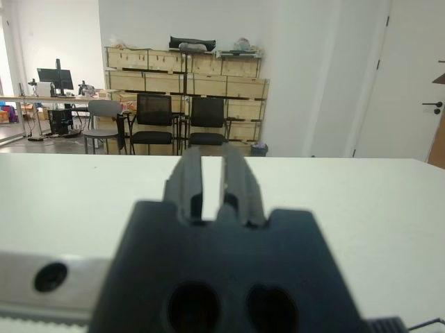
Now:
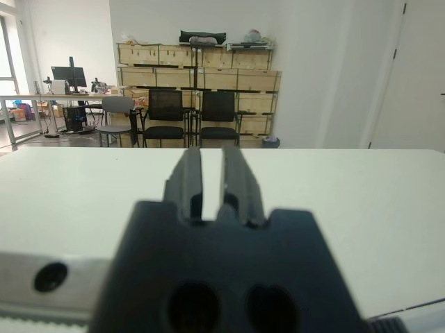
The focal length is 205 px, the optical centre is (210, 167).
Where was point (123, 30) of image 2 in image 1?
[112, 33]
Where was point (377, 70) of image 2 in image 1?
[361, 80]
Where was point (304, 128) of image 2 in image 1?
[292, 135]
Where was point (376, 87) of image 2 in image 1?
[360, 97]
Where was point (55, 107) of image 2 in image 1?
[40, 109]
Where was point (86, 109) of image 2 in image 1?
[72, 113]
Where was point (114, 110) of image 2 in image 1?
[101, 114]
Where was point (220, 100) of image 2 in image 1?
[210, 106]
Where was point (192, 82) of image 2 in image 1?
[182, 87]
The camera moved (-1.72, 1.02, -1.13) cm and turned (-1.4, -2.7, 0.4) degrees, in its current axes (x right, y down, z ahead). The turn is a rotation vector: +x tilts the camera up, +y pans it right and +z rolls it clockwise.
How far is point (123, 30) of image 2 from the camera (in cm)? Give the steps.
Match in image 1: (112, 33)
Lens distortion: small
Without the rotation = (112, 33) rotated by (1.4, 2.7, -0.4) degrees = (121, 29)
Disparity in x = 121 - 123 = -2 px, too small to triangulate
Estimated depth ≈ 247.3 cm
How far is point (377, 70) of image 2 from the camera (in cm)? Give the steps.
Match in image 1: (361, 80)
Lens distortion: small
Without the rotation = (361, 80) rotated by (1.4, 2.7, -0.4) degrees = (378, 69)
Disparity in x = 378 - 377 = 1 px, too small to triangulate
Estimated depth ≈ 201.2 cm
